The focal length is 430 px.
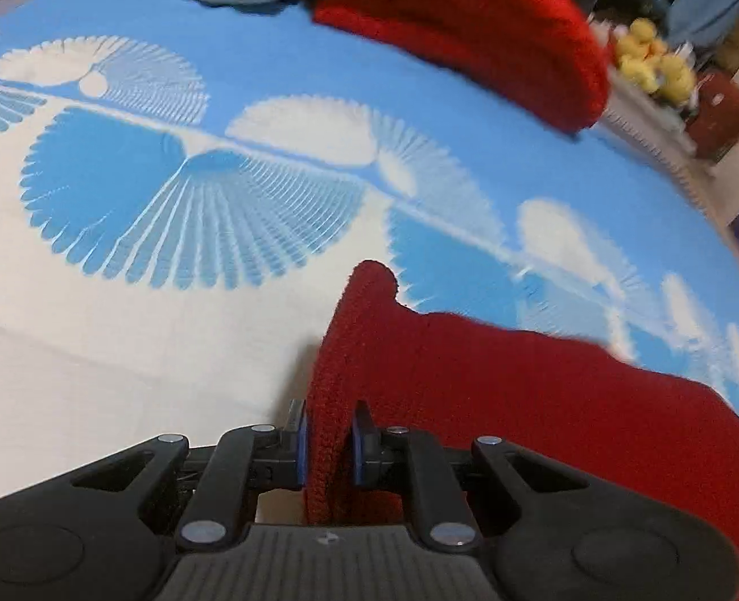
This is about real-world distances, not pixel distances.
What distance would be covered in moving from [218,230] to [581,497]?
0.823 feet

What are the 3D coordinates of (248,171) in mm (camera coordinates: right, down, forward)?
(-91, -100, 305)

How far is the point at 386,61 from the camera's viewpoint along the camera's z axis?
55.7 centimetres

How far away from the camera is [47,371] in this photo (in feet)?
0.543

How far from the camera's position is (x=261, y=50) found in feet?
1.444

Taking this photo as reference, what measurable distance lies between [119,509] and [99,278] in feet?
0.628

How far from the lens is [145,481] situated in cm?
6.9

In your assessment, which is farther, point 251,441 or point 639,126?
point 639,126

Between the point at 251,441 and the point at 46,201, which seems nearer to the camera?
the point at 251,441

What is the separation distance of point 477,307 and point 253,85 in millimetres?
309

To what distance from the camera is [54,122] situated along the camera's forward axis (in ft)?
0.830

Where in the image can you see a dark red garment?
(541, 398)

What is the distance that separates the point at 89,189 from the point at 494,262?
32.8 cm

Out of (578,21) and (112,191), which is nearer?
(112,191)

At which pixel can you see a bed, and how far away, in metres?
(58, 358), 0.172 metres

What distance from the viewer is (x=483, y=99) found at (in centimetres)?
63.1

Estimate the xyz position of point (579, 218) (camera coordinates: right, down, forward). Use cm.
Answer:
(28.3, -10.9, 51.2)

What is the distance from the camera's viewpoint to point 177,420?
185 mm

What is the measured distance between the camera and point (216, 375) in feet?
0.679
